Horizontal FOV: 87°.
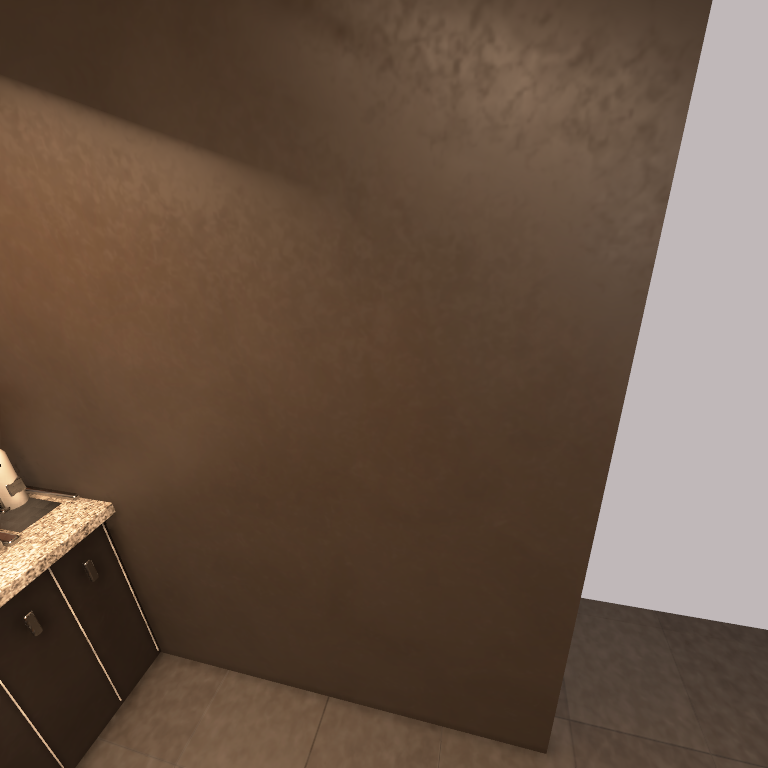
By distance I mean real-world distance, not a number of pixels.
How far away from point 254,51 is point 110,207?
546mm

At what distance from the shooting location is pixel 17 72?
0.95 metres

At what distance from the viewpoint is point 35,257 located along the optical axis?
1.16m

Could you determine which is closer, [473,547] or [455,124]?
[455,124]

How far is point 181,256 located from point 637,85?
41.19 inches

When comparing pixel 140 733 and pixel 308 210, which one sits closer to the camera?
pixel 308 210

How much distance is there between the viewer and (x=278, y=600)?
1561mm

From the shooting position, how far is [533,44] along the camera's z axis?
70.2 centimetres

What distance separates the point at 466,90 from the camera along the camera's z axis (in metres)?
0.75

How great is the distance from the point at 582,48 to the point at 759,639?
8.487 feet

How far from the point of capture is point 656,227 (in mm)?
767

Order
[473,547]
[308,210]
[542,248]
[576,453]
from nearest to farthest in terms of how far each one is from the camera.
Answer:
[542,248]
[308,210]
[576,453]
[473,547]

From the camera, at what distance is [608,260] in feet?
2.65

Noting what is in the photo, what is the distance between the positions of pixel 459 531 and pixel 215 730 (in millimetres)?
1446

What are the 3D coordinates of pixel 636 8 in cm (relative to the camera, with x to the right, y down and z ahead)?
(41.2, -61.3, 65.2)

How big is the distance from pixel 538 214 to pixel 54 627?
2.06 metres

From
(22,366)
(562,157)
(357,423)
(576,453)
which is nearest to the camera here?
(562,157)

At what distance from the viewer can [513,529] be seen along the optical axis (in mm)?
1143

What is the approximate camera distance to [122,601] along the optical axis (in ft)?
5.69

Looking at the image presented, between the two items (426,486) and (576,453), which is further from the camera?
(426,486)

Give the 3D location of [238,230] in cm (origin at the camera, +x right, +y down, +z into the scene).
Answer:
(-35.6, -37.5, 97.7)

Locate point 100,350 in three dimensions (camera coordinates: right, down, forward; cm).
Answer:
(-88.7, -10.5, 125.1)

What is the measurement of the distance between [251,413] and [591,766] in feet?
5.96
